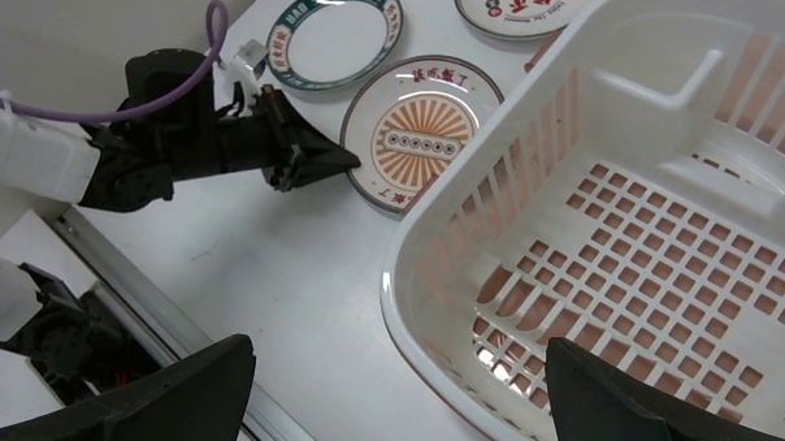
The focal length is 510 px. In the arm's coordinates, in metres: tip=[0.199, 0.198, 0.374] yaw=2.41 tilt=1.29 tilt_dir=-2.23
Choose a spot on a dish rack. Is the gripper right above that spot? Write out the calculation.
Dish rack: at (629, 213)
Where the gripper would land: (482, 432)
Offset right in the image ≈ 0.140 m
Offset up in the image ≈ 0.226 m
Image right, in the arm's axes = (cos(yaw), sin(yaw)) = (cos(2.41), sin(2.41)) = (-0.744, 0.668)
Image up, in the arm's axes = (-sin(yaw), cos(yaw)) = (-0.668, -0.744)
Move = offset right * image right + offset up * image up = 0.140 * (-0.744, 0.668) + 0.226 * (-0.668, -0.744) = (-0.255, -0.075) m
New position = tip + move = (0.199, 0.198) + (-0.255, -0.075) = (-0.056, 0.123) m
Length of the move = sqrt((-0.255)^2 + (-0.075)^2) = 0.266 m
Lined up (within 0.02 m)? 0.266 >= 0.02, so no
